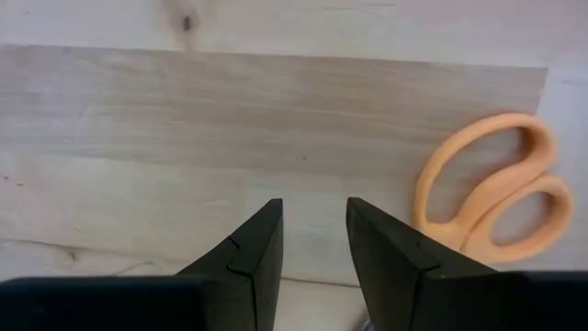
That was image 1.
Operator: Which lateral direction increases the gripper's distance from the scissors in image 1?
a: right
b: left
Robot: b
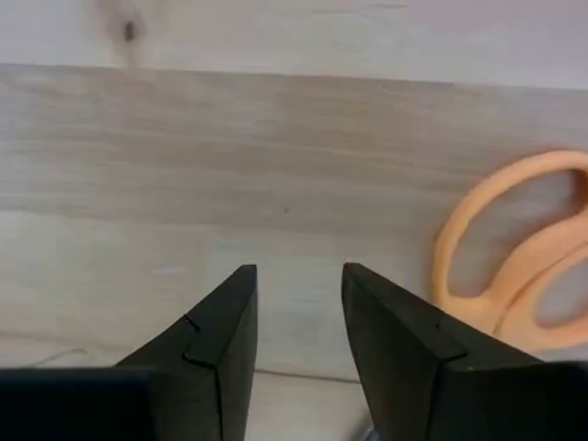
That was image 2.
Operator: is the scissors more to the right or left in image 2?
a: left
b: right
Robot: b
